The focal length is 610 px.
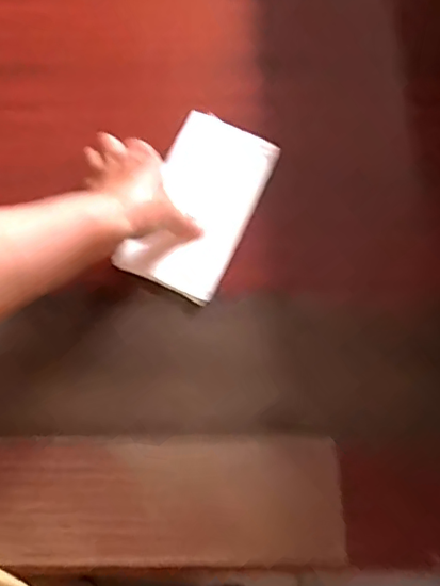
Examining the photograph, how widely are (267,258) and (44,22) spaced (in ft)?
1.178

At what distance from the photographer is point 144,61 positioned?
63.9 centimetres

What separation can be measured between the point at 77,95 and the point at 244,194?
0.216 m

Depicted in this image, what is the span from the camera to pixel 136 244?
1.828 ft

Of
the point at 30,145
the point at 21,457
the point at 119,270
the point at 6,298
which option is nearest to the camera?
the point at 6,298

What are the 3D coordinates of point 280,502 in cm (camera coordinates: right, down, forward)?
(4.7, 16.3, 49.2)

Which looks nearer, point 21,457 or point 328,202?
point 21,457

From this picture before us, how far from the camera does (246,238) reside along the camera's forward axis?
0.563 metres

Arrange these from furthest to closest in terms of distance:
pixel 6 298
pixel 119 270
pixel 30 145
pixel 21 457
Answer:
1. pixel 30 145
2. pixel 119 270
3. pixel 21 457
4. pixel 6 298

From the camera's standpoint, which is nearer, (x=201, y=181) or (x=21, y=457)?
(x=21, y=457)

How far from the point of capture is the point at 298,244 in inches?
21.94

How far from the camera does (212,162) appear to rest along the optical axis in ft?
1.900

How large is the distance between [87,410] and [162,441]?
7.1 centimetres

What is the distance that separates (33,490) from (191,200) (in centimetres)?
28.2

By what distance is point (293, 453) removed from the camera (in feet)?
1.649

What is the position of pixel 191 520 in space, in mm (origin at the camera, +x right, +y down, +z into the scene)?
(-23, 178, 492)

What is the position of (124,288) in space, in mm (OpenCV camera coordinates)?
(-87, -4, 547)

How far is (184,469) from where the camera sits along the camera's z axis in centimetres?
50.5

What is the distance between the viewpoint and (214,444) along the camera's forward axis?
0.510 m

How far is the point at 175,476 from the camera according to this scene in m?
0.503

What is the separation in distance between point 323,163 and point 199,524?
13.13 inches

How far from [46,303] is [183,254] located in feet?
0.429

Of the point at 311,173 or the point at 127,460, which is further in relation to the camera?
the point at 311,173
